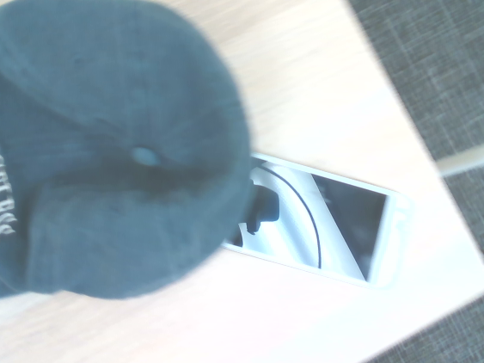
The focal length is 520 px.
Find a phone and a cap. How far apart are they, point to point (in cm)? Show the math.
Phone: pixel (321, 222), depth ≈ 35.2 cm
Cap: pixel (91, 138), depth ≈ 33.9 cm
Offset in the image plane ≈ 16.2 cm
Depth offset = 35.2 − 33.9 = 1.3 cm
Total distance = √(offset in the image plane² + depth offset²) = √(16.2² + 1.3²) = 16.3 cm
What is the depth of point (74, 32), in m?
0.30
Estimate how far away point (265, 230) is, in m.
0.35
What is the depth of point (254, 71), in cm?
35.6
